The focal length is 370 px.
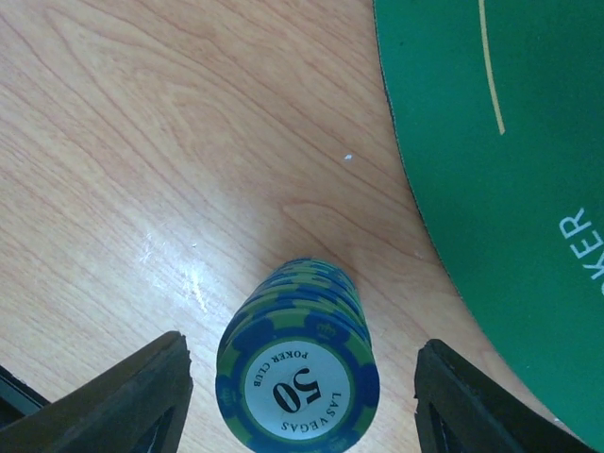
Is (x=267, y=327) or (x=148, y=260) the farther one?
(x=148, y=260)

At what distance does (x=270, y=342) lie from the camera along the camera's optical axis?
8.6 centimetres

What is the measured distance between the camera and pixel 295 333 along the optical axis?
0.282 ft

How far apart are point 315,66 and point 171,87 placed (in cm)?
5.3

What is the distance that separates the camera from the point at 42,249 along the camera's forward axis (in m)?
0.144

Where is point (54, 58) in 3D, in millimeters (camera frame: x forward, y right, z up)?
(134, -91, 62)

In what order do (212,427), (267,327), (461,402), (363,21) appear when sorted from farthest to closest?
(212,427) > (363,21) > (267,327) > (461,402)

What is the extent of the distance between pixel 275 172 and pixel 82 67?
3.17 inches

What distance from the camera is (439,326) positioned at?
142 millimetres

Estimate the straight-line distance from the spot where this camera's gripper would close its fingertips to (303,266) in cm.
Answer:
3.3

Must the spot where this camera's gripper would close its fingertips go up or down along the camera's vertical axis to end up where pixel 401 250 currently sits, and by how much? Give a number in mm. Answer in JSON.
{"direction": "up", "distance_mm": 25}

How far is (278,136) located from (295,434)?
9.5 centimetres

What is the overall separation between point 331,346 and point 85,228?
0.361 ft

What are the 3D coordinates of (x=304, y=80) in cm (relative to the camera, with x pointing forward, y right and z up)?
(13.2, 0.1, 5.2)

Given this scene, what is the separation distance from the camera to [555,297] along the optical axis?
137mm

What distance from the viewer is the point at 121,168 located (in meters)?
0.138

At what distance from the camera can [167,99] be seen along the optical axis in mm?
135

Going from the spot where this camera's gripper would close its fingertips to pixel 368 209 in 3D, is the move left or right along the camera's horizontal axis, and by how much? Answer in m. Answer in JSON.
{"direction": "right", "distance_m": 0.023}

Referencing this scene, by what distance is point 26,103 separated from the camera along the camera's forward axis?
0.137 meters

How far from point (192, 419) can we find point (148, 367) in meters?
0.098

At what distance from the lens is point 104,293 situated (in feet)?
0.476

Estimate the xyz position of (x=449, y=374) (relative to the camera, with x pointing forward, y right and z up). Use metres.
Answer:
(0.072, 0.029, -0.029)

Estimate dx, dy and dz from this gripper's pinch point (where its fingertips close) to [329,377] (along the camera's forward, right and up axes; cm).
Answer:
(-0.8, 0.5, -0.2)

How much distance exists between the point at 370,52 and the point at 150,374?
0.120 metres

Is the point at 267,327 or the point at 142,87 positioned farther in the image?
the point at 142,87

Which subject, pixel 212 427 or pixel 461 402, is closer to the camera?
pixel 461 402

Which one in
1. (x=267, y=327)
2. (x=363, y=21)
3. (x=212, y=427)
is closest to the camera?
(x=267, y=327)
